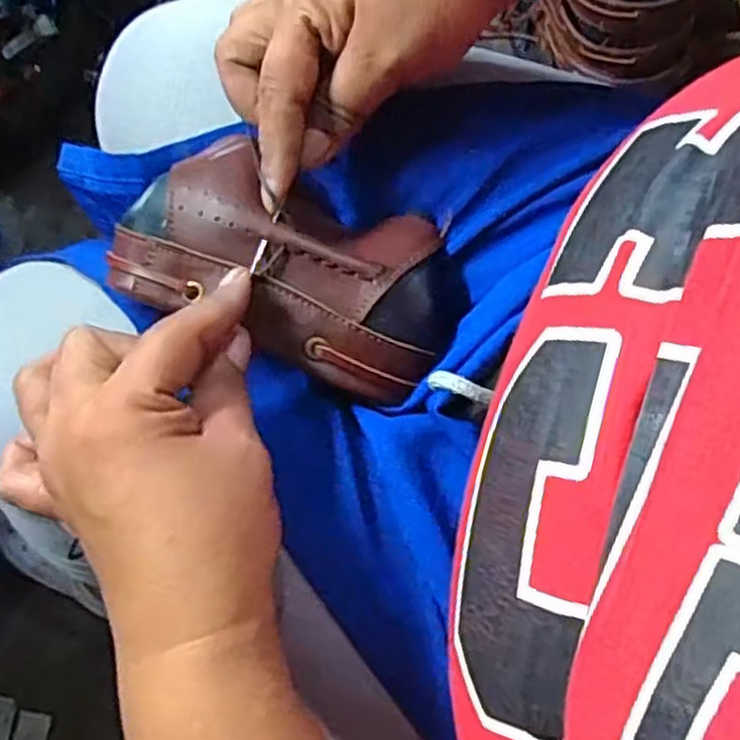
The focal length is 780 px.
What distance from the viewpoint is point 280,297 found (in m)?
0.306

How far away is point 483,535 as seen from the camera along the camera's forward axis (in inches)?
9.11

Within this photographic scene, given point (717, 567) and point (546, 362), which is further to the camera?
point (546, 362)

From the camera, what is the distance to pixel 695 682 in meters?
0.142

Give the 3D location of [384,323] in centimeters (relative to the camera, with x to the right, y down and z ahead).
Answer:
(0.6, -1.9, 30.9)

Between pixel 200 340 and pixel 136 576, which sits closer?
pixel 136 576

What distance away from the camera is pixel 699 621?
14.4 cm

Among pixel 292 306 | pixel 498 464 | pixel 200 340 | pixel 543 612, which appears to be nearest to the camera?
pixel 543 612

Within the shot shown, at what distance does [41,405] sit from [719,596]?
22.2 cm

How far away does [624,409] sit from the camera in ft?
0.670

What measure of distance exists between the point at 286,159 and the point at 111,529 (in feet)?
0.498

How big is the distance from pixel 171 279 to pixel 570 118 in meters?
0.182

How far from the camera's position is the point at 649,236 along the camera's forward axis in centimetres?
21.7

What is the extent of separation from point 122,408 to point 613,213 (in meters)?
0.161

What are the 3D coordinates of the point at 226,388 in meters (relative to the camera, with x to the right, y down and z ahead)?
(-0.051, 0.007, 0.278)

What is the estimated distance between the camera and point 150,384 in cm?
25.0

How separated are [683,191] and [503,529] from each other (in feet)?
0.354

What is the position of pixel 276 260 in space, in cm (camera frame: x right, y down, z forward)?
(-3.6, -4.3, 30.4)

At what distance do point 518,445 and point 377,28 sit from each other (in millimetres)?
162

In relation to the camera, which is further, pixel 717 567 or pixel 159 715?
pixel 159 715

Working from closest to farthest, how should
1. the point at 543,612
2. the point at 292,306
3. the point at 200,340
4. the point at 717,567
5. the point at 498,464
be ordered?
the point at 717,567
the point at 543,612
the point at 498,464
the point at 200,340
the point at 292,306

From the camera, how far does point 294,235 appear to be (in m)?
0.304

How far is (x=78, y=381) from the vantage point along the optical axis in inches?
10.40
